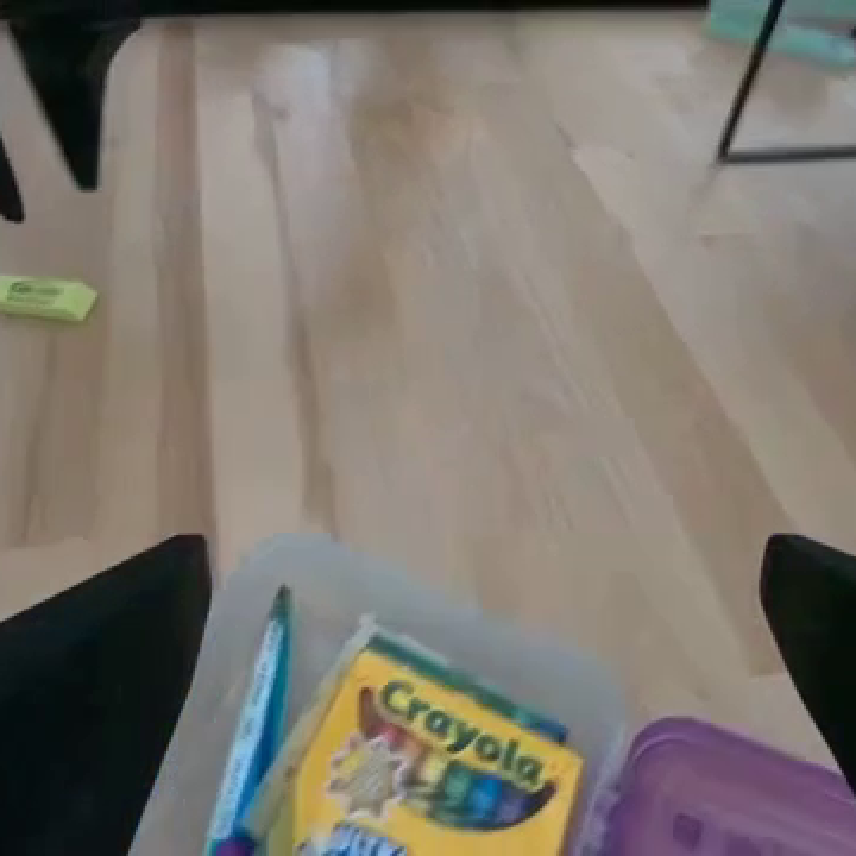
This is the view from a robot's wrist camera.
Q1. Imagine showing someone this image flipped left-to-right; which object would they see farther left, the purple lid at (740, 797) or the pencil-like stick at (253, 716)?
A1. the purple lid

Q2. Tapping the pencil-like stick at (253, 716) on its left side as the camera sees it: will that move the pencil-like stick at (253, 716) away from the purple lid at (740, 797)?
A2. no

